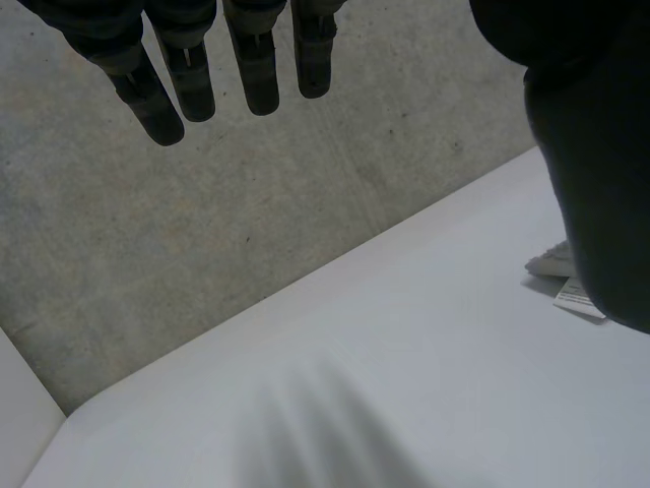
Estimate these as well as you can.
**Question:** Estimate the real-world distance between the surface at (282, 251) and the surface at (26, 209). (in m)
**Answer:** 0.368 m

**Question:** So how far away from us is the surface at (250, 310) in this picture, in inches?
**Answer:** 25.0 in

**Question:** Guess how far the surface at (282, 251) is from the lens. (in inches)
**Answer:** 26.0 in

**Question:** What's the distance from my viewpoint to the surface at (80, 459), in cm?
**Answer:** 41.4 cm

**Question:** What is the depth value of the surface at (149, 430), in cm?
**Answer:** 39.9 cm

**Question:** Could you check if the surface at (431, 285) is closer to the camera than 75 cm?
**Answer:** yes

